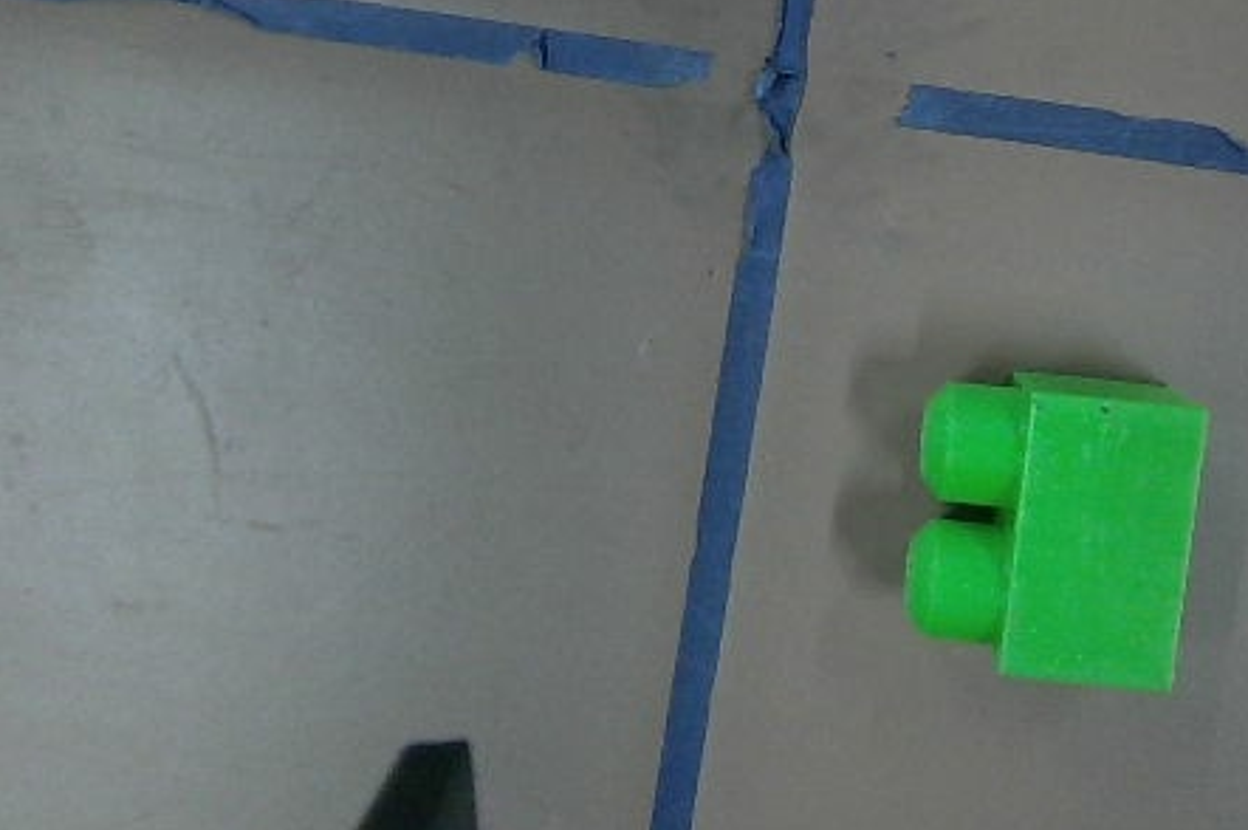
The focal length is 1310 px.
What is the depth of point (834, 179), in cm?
30.8
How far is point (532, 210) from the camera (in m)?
0.312
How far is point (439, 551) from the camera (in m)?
0.323
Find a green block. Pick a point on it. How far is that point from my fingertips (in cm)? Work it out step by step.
Where the fingertips would meet: at (867, 766), depth ≈ 16.0 cm
Green block: at (1068, 577), depth ≈ 28.0 cm
Forward = object depth - fingertip depth = 28.0 - 16.0 = 12.0 cm
Right of the fingertips ≈ 5.2 cm
Down from the fingertips ≈ 0.3 cm
Straight-line distance = sqrt(forward^2 + right^2 + down^2) = sqrt(12.0^2 + 5.2^2 + 0.3^2) = 13.1 cm
